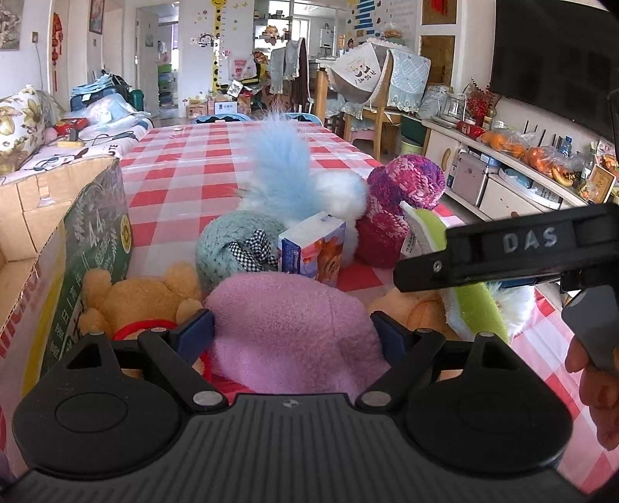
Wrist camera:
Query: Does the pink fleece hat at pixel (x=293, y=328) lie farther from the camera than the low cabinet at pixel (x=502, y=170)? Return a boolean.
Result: False
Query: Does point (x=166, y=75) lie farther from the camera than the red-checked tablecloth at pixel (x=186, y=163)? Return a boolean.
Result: True
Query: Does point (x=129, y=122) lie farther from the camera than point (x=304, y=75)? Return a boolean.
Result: False
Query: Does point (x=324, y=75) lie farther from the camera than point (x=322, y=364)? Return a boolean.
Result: True
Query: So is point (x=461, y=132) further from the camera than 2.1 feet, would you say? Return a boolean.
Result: True
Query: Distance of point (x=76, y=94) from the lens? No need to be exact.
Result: 4 feet
